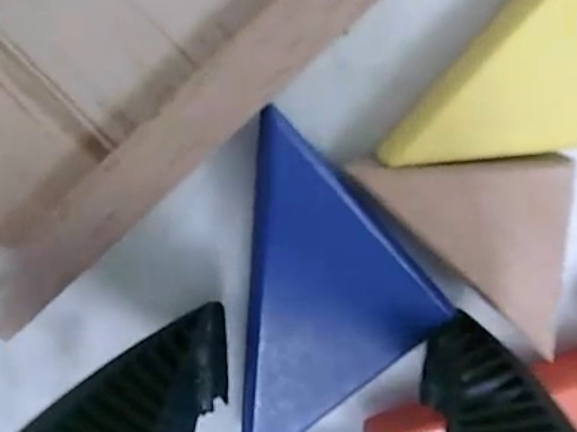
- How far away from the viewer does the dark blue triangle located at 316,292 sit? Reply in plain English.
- I'd estimate 121 mm.
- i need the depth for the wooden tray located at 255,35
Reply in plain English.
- Roughly 107 mm.
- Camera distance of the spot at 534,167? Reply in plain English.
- Roughly 114 mm.
